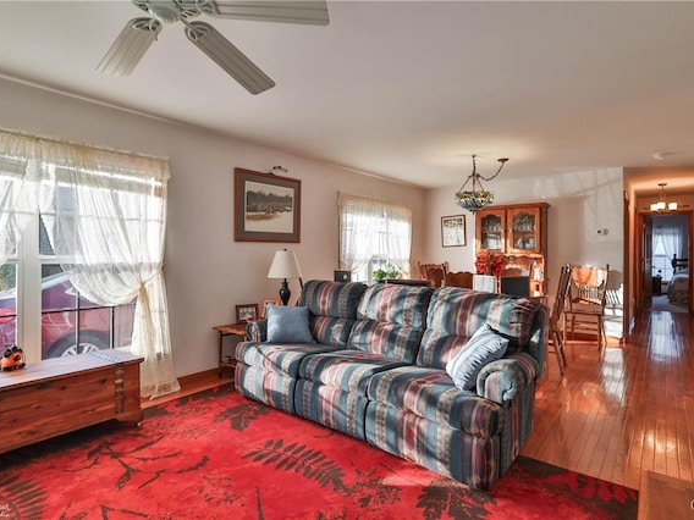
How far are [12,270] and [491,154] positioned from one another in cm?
470

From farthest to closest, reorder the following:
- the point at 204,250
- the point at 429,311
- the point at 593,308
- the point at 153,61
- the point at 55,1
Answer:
the point at 593,308 > the point at 204,250 > the point at 429,311 > the point at 153,61 > the point at 55,1

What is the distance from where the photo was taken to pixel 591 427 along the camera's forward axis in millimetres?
2906

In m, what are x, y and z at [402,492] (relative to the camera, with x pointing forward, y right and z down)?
(2.12, 0.29, 1.20)

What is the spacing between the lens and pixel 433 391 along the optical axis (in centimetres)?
233

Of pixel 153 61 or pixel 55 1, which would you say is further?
pixel 153 61

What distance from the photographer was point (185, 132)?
3834mm

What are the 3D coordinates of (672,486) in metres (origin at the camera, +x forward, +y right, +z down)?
(1.43, 1.12, 0.78)

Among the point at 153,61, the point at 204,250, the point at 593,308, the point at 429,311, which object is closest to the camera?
the point at 153,61

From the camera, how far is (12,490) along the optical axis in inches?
84.0

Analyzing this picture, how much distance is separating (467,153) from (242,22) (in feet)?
10.9

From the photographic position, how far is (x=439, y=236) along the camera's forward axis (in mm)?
7375

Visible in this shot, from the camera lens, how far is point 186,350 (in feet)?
12.6

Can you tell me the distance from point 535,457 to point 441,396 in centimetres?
80

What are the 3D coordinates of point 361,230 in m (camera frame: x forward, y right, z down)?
(5.99, 0.20, -0.43)

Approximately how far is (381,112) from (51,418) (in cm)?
316

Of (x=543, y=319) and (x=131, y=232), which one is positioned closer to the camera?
(x=543, y=319)

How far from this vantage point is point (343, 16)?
6.61 ft

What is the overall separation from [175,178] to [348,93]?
5.99 feet

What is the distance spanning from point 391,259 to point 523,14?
4.74m

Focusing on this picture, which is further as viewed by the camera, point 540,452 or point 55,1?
point 540,452

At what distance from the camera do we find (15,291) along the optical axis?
291cm

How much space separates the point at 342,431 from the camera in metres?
2.78
